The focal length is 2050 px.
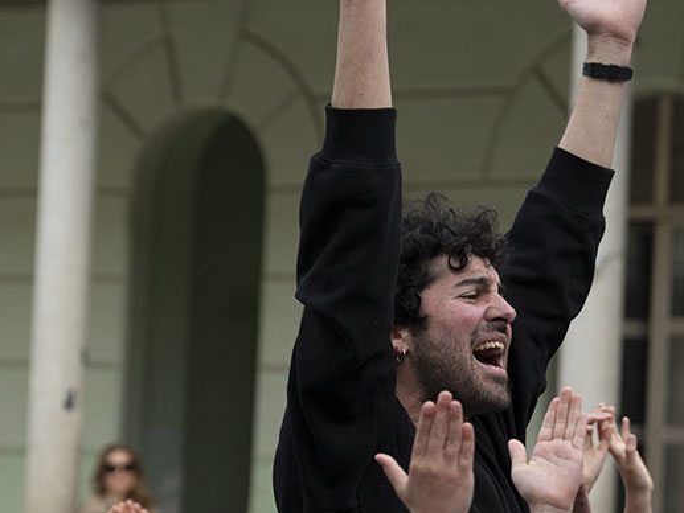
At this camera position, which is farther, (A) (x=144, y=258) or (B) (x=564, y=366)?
(A) (x=144, y=258)

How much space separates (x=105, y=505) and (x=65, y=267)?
1.35m

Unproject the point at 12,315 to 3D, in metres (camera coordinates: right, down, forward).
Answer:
(-2.13, 0.38, 13.47)

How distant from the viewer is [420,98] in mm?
12271

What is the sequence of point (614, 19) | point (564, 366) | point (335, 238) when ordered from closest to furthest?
point (335, 238)
point (614, 19)
point (564, 366)

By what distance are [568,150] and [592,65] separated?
17cm

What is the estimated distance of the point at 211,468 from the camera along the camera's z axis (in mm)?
14151

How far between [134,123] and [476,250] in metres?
9.62

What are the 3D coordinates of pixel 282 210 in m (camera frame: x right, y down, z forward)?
(-0.36, -0.27, 12.41)

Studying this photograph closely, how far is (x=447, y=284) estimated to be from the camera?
366 cm

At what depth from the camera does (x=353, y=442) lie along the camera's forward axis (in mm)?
3279

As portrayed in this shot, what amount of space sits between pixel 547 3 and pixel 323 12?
58.9 inches

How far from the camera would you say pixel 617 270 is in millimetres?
9776

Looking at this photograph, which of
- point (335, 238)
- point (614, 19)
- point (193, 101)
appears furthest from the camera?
point (193, 101)

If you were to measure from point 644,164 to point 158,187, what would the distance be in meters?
3.34

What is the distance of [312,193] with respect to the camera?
129 inches

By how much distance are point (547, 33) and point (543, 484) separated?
9085 millimetres

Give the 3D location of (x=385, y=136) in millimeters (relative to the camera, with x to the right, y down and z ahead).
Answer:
(70, -191, 3273)

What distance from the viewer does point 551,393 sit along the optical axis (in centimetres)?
1206

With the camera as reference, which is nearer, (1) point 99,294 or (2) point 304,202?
(2) point 304,202

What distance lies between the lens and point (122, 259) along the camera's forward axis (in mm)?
13097

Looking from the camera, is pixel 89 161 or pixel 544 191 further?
pixel 89 161

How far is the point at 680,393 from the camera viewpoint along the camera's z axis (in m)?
11.8
